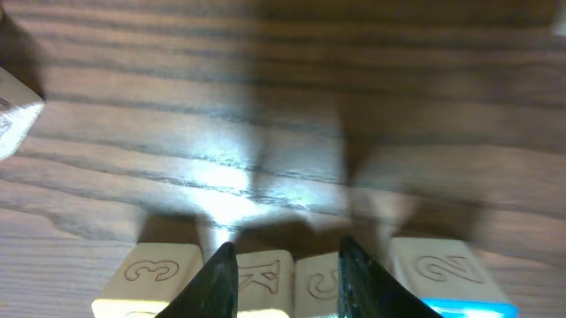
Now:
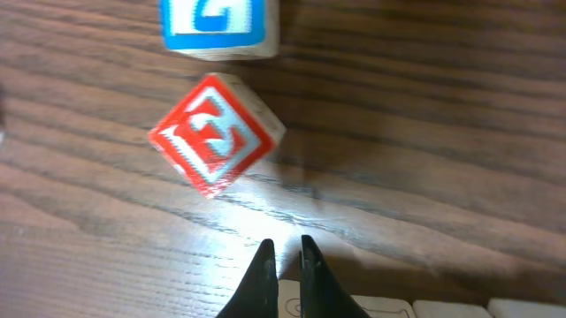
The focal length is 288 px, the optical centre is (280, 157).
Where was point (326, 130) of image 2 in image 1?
[89, 99]
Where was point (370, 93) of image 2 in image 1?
[119, 53]
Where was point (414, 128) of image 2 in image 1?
[177, 89]
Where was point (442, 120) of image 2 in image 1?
[204, 77]
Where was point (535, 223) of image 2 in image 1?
[324, 178]
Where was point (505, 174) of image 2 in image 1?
[284, 131]
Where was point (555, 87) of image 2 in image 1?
[313, 28]
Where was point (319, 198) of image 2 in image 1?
[108, 171]
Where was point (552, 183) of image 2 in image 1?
[332, 136]
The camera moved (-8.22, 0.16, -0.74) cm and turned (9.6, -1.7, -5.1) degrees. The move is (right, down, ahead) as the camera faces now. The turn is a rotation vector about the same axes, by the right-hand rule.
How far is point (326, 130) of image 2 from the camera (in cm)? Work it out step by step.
In image 1: (89, 99)
Lens distortion: small
Corrected for the turn = (89, 99) rotated by (-9.6, 1.7, 5.1) degrees = (109, 133)
Shift in x = 109 - 326 = -217 px
Pixels from centre = 109 - 280 = -171 px
Depth = (focal length × move right - pixels from centre × move ahead) / shift = (288 × (-8.22) - (-171) × (-0.74)) / (-217) = (-2367.36 - 126.54) / (-217) = -2493.9 / (-217) = 11.5 cm
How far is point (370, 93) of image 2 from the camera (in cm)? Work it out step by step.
In image 1: (119, 53)
Lens distortion: small
Corrected for the turn = (119, 53) rotated by (-9.6, 1.7, 5.1) degrees = (144, 94)
Shift in x = 144 - 370 = -226 px
Pixels from centre = 144 - 280 = -136 px
Depth = (focal length × move right - pixels from centre × move ahead) / shift = (288 × (-8.22) - (-136) × (-0.74)) / (-226) = (-2367.36 - 100.64) / (-226) = -2468 / (-226) = 10.9 cm
